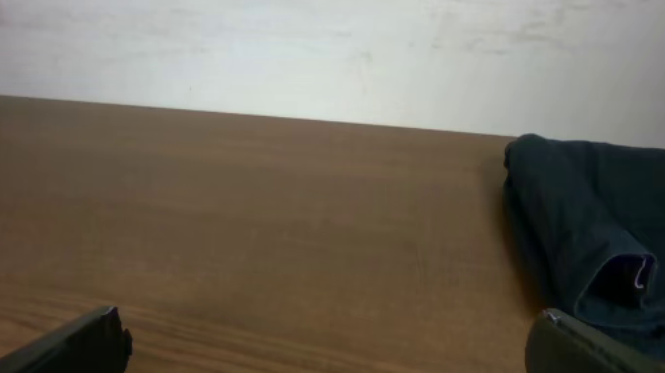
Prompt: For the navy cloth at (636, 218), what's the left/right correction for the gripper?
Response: right by 25.4 cm

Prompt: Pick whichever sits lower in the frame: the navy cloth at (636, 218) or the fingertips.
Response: the fingertips

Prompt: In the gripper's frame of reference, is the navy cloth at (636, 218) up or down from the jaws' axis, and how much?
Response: down by 11.4 cm

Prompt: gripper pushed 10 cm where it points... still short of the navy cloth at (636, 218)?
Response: yes

